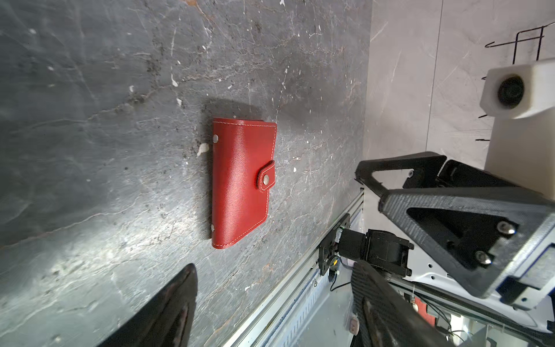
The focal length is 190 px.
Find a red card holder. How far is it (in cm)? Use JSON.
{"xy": [243, 170], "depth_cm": 17.3}
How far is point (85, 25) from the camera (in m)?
0.103
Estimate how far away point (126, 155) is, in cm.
12.3
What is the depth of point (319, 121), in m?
0.357
